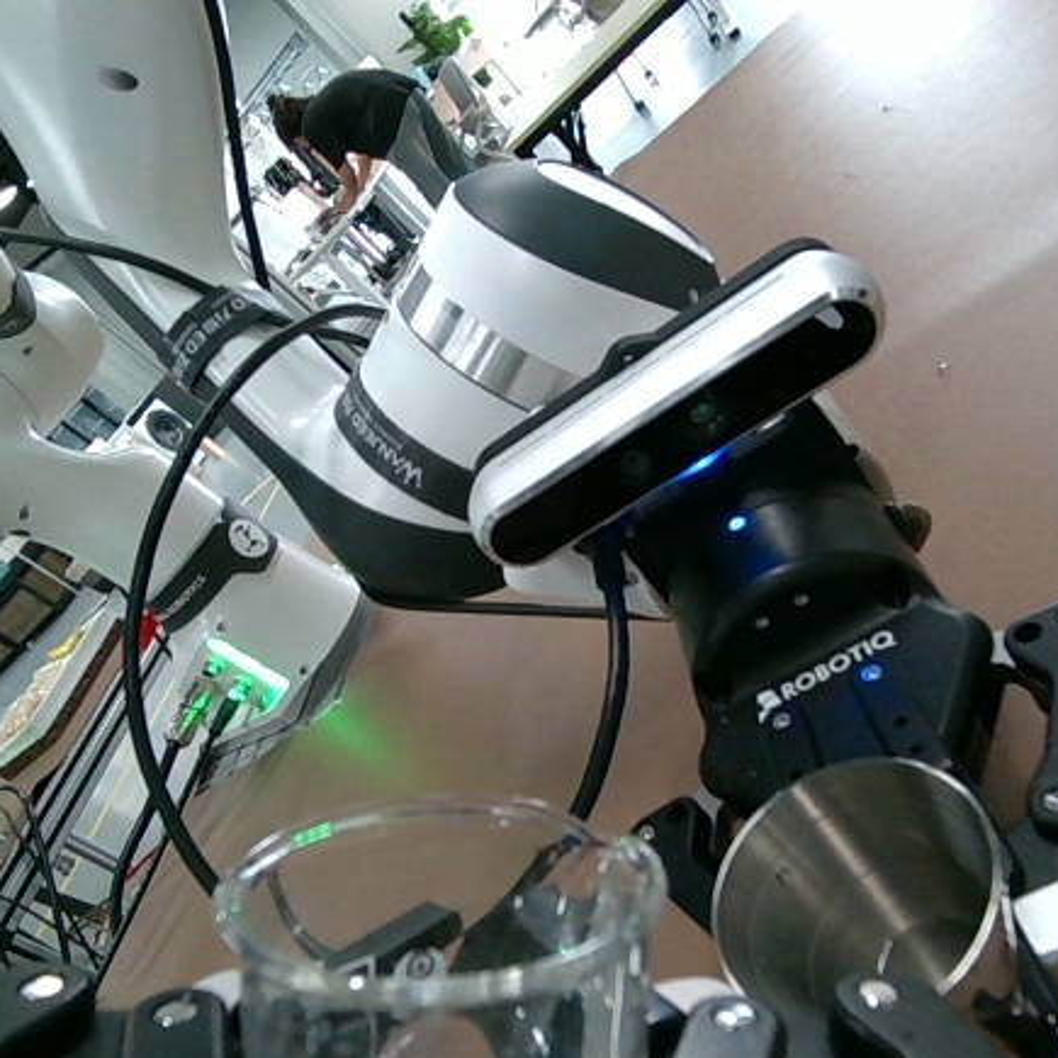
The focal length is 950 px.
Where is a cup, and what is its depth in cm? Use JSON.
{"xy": [448, 986], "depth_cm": 9.4}
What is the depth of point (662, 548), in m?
0.252
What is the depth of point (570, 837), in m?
0.141
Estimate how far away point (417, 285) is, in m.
0.276
